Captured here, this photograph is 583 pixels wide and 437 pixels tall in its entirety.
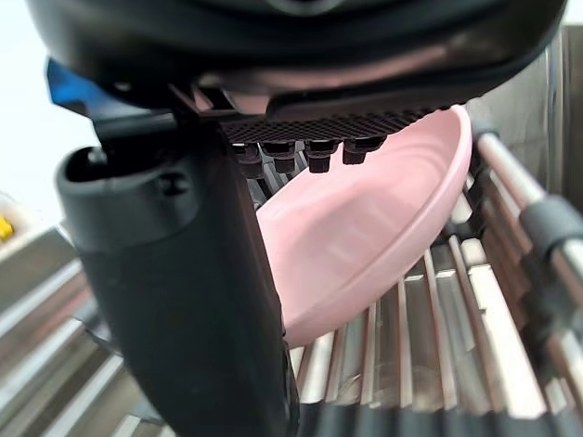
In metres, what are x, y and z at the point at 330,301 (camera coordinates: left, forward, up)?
(-0.014, 0.102, -0.030)

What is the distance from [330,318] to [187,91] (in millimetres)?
87

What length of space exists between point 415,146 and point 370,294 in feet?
0.402

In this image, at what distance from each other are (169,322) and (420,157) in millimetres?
172

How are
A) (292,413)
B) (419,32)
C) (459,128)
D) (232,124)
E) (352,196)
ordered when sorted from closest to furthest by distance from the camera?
(419,32)
(232,124)
(292,413)
(459,128)
(352,196)

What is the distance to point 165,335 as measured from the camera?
0.054 m

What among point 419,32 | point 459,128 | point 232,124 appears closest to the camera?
point 419,32

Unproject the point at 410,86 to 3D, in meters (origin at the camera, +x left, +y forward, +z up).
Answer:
(-0.021, 0.049, 0.023)

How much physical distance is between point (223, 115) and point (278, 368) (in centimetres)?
6.4

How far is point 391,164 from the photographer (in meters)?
0.203

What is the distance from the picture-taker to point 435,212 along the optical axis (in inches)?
4.13

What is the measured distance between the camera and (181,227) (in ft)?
0.162

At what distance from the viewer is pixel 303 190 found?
0.269m

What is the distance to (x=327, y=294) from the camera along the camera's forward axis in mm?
102

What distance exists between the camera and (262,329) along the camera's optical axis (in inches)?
2.63

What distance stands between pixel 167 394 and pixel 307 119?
2.58 inches

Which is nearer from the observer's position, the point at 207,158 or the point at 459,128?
the point at 207,158

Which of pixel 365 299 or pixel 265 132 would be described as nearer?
pixel 265 132

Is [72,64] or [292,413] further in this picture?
[292,413]

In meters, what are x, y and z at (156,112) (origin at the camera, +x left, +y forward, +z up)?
(0.024, 0.050, 0.019)

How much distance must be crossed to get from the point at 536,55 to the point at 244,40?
0.048 m

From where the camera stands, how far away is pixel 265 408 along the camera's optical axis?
7.0cm

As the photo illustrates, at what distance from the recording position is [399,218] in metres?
0.164
